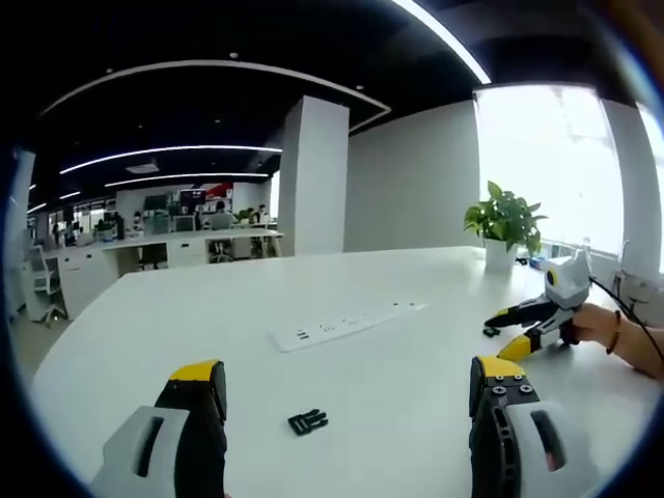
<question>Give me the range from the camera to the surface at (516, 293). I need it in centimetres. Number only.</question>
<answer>46.7</answer>
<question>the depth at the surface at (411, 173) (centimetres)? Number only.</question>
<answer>266.7</answer>
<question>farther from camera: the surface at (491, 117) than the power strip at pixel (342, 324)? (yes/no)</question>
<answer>yes</answer>
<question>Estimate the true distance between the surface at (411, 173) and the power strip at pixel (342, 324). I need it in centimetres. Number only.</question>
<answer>280.1</answer>
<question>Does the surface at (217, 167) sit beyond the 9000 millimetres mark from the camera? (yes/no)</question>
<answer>no</answer>
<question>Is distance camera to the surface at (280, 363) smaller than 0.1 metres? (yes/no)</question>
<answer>no</answer>
